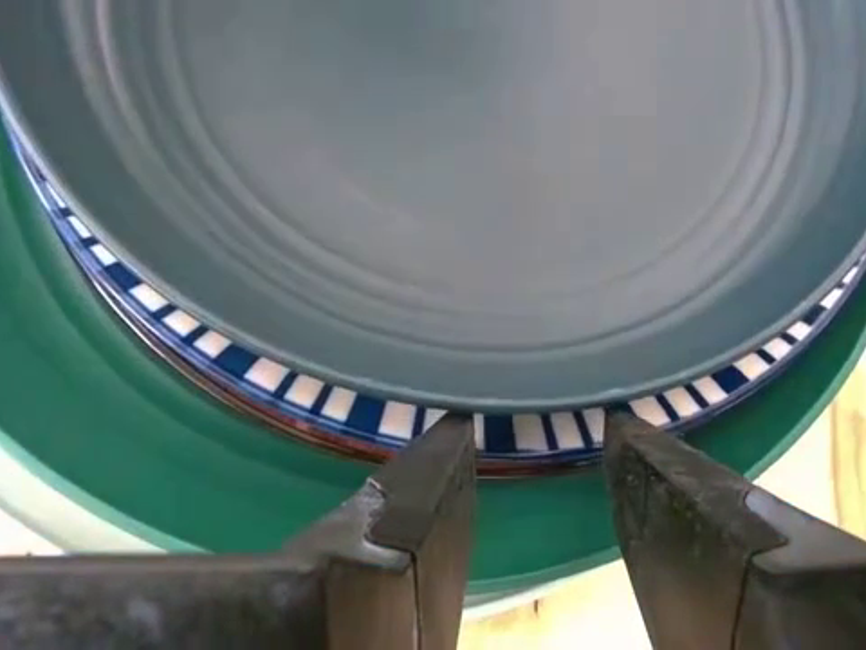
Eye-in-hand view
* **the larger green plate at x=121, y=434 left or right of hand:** left
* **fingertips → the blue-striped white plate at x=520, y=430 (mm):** 6
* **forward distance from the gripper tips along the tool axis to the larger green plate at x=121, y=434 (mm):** 9
